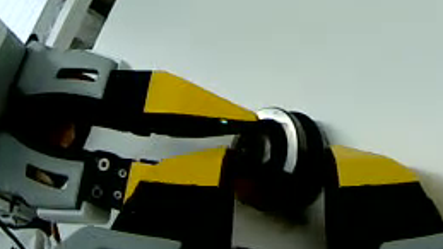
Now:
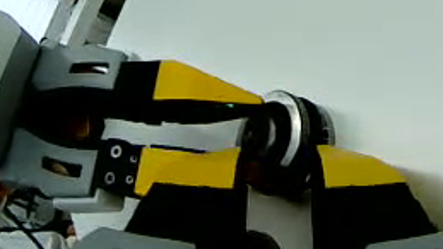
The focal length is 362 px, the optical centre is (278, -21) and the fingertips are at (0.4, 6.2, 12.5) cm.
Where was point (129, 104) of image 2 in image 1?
[117, 114]
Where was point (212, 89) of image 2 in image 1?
[205, 103]
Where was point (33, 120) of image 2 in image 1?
[17, 124]
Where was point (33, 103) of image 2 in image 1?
[18, 106]
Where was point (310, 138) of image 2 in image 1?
[308, 152]
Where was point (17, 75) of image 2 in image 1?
[2, 79]
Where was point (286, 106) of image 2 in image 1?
[281, 124]
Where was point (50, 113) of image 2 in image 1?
[35, 118]
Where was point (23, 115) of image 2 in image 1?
[7, 118]
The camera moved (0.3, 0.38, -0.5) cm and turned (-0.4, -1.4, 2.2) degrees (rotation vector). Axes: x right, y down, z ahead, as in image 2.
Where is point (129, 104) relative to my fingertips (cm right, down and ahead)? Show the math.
In image 1: (117, 114)
Lens distortion: too large to triangulate
Depth by eye ≈ 14.3 cm
Right of the camera ≈ -6.6 cm
Down from the camera ≈ 5.5 cm
Offset = (right, down, depth) - fingertips = (-6.6, 5.5, 14.3) - (0.4, 6.2, 12.5) = (-7.0, -0.7, 1.8) cm
If I closed now, would that point be between the fingertips? no
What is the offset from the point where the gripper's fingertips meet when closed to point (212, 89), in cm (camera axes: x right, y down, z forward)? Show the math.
In image 1: (205, 103)
Lens distortion: too large to triangulate
Depth by eye ≈ 14.0 cm
Right of the camera ≈ -2.7 cm
Down from the camera ≈ 4.5 cm
Offset = (right, down, depth) - fingertips = (-2.7, 4.5, 14.0) - (0.4, 6.2, 12.5) = (-3.1, -1.7, 1.5) cm
If I closed now, would that point be between the fingertips? maybe
